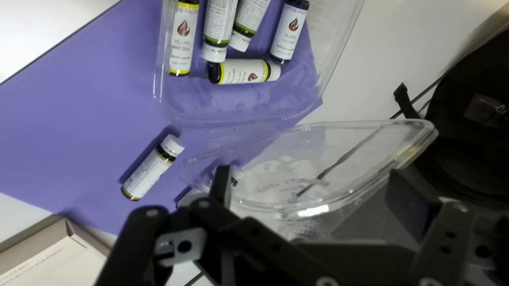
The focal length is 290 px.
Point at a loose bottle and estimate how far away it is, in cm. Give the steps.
Position in the image: (152, 167)
Edge pixels: (126, 197), (178, 138)
Span in pixels = √((178 − 126)² + (197 − 138)²) = 79 px
True span ≈ 8.1 cm
Distance from the camera = focal length × true span / span in pixels = 290 × 8.1 / 79 = 29.7 cm
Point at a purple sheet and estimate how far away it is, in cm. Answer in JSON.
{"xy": [92, 107], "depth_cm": 24.9}
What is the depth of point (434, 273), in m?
0.073
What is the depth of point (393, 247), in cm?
9.5
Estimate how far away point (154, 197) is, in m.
0.352
